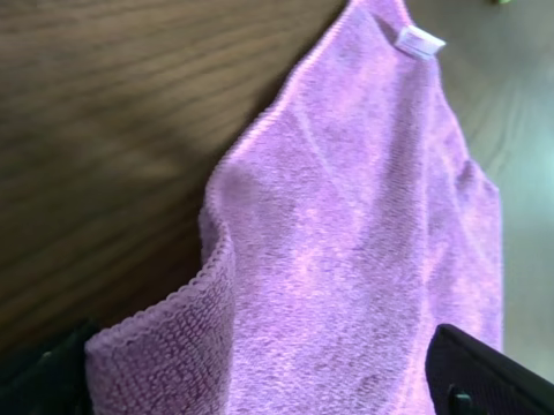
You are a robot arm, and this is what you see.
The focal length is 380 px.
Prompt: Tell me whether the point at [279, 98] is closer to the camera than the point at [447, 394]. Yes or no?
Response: No.

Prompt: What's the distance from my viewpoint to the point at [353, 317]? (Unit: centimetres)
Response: 16.0 centimetres.

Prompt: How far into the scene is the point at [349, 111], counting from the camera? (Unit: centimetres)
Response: 18.1 centimetres.

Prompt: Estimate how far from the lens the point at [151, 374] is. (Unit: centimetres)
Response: 8.7 centimetres.

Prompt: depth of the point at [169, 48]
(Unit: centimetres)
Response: 12.3 centimetres.

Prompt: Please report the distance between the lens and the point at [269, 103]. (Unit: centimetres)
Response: 15.3 centimetres.

